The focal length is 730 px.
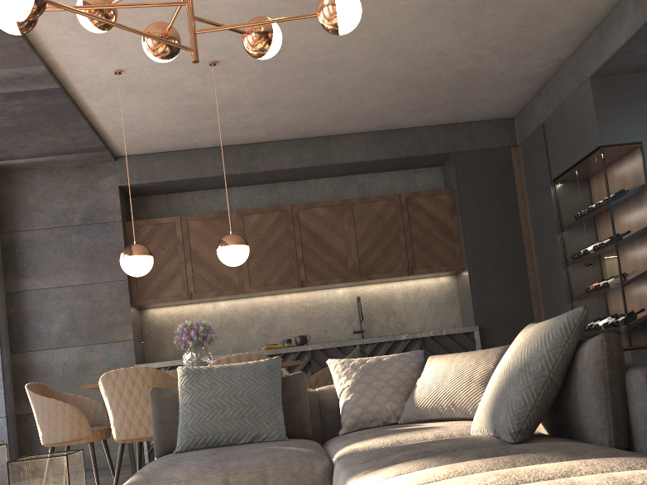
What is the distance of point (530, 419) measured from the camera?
2.26 meters

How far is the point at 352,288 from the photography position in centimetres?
781

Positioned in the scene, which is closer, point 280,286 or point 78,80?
point 78,80

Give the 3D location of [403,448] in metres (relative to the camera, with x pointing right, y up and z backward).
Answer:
(0.28, -0.71, -2.46)

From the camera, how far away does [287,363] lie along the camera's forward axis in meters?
4.82

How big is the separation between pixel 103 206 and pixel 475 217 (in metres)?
3.73

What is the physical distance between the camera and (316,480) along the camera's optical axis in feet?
9.14

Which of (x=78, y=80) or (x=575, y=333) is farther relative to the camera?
(x=78, y=80)

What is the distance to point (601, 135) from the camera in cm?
593

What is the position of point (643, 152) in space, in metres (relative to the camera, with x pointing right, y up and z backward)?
(2.53, 0.70, -5.92)

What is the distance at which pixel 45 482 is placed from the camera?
174cm

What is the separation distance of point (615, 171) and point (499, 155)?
73.1 inches

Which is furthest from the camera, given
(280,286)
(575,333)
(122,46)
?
(280,286)

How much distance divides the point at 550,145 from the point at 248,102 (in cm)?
278

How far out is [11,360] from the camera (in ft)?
22.9

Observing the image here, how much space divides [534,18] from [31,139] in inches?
169

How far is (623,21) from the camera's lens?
5426mm

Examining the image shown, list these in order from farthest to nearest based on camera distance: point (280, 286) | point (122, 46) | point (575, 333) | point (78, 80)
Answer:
point (280, 286)
point (78, 80)
point (122, 46)
point (575, 333)

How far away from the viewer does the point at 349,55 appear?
228 inches

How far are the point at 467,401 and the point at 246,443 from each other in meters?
1.02

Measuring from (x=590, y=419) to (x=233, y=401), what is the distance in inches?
67.1

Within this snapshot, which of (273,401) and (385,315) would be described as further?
(385,315)

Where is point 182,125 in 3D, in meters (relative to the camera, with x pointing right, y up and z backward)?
(-1.29, 1.06, -6.79)
